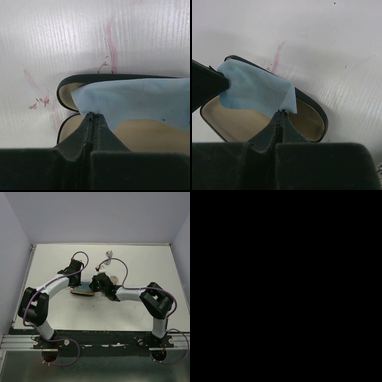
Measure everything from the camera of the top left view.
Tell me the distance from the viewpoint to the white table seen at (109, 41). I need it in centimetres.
18.3cm
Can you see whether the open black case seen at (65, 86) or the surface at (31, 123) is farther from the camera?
the surface at (31, 123)
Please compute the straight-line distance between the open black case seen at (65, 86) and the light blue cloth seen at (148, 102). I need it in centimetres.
7.4cm
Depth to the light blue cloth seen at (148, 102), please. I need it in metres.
0.160m
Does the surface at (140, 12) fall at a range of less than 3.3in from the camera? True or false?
false
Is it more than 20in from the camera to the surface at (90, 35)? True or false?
false
